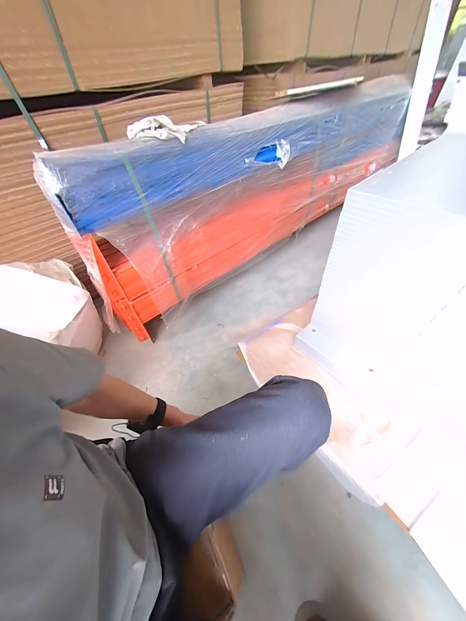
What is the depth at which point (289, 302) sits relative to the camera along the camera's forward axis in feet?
3.732

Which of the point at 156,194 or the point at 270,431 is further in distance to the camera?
the point at 156,194

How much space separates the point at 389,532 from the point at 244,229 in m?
1.127

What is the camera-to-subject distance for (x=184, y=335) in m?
1.076

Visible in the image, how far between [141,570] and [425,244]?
65.2 centimetres

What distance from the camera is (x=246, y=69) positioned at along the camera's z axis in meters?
1.214

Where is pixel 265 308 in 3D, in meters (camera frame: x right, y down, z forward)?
(0.168, -0.012, 1.149)

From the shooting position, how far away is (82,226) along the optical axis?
61.4cm

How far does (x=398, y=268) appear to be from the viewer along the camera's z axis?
49.2 centimetres

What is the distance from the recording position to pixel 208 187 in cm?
81.7

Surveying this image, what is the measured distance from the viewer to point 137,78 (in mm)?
865

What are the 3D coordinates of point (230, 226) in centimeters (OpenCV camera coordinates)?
(-1.0, -37.5, 98.2)

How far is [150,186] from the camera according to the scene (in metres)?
0.690

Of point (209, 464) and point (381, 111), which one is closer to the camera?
point (209, 464)

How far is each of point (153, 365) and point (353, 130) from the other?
154.2 cm

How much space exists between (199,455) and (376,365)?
581 mm

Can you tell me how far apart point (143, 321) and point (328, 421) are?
819 millimetres

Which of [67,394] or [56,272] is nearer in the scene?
[67,394]

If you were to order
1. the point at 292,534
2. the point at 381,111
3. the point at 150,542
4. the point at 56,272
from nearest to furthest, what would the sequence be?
the point at 150,542
the point at 292,534
the point at 56,272
the point at 381,111

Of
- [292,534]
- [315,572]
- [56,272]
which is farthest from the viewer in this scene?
[56,272]

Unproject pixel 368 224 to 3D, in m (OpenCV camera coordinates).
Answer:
(0.296, -0.188, 0.482)

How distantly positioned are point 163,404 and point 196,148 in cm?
78.6

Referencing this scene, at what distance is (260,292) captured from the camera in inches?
49.67
